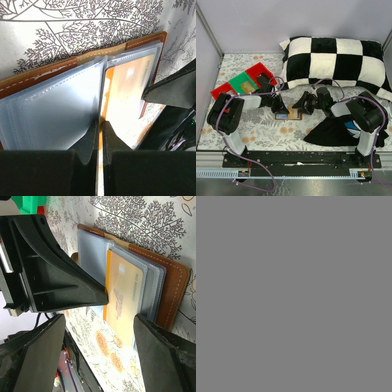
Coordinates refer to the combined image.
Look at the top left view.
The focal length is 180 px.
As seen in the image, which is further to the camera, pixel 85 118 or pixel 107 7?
pixel 85 118

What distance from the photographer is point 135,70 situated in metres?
0.14

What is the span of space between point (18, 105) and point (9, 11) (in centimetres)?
3.9

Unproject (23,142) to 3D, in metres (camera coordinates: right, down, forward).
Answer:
(-0.040, 0.024, 0.096)

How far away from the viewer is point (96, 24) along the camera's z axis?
0.10 metres

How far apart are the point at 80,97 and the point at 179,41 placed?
14.7cm

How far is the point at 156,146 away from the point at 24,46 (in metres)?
0.27

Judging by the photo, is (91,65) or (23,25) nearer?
(23,25)

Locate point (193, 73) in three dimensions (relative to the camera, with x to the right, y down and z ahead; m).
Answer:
(0.090, -0.023, 0.165)

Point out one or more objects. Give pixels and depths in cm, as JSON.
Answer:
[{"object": "beige-orange credit card", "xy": [127, 87], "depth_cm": 14.8}]

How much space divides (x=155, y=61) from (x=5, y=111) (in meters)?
0.13

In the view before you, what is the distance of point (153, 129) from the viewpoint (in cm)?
29.2

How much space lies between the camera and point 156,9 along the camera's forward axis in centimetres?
13.6

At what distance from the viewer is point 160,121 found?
29.2 cm

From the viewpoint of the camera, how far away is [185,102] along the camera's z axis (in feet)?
0.63

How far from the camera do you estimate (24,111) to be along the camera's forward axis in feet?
0.29

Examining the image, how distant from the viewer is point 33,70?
89 mm

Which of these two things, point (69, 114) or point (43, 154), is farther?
point (69, 114)
